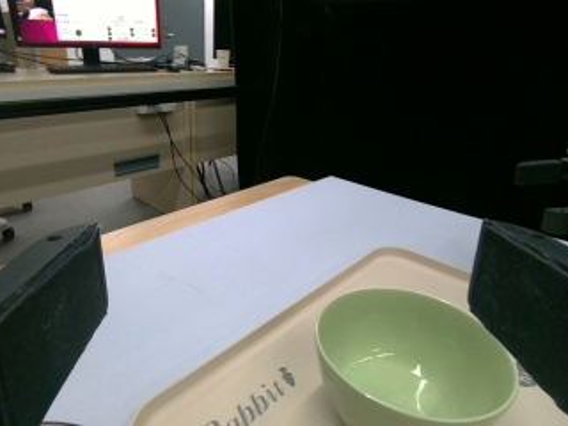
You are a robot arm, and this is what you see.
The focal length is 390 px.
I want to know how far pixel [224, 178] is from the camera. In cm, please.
201.0
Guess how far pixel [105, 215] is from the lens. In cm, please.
186.1
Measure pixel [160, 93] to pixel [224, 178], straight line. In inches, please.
33.7
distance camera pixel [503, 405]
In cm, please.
21.5
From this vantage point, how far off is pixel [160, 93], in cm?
117.9
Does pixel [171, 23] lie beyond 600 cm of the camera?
No.
